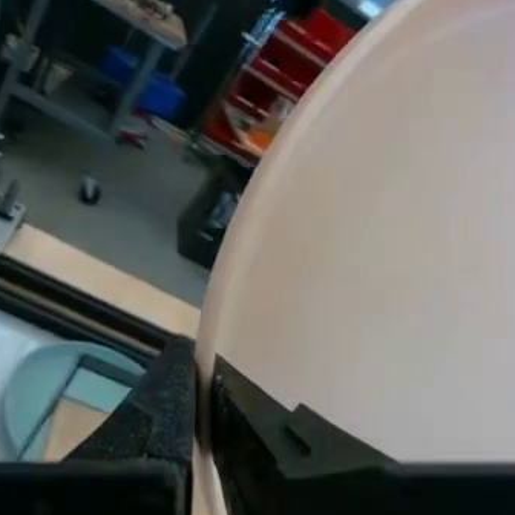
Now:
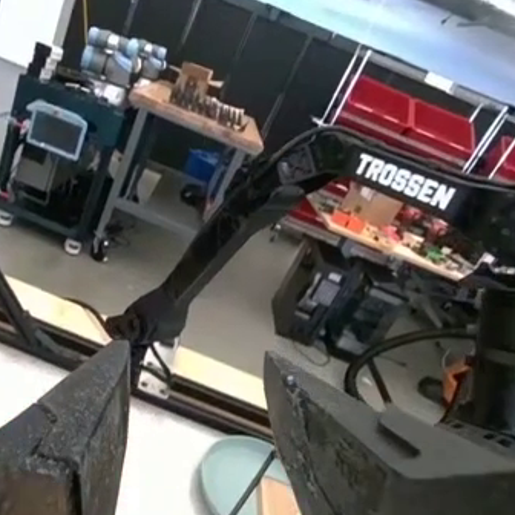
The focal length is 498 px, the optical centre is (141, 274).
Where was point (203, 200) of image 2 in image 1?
[116, 101]
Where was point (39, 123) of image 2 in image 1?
out of view
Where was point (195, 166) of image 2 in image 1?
[113, 65]
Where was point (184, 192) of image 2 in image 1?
[96, 90]
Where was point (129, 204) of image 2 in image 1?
[27, 92]
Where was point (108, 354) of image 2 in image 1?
on the gripper
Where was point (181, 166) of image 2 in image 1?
[97, 62]
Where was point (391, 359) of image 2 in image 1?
hidden
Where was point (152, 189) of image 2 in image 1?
[59, 82]
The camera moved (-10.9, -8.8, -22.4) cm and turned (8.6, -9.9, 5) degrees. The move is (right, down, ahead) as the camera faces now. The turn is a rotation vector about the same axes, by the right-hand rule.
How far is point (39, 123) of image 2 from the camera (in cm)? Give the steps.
Match in image 1: out of view, so can't triangulate
Depth: about 257.6 cm
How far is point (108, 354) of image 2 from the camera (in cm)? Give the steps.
Match in image 1: it moves with the camera, so can't triangulate
Depth: about 9.8 cm
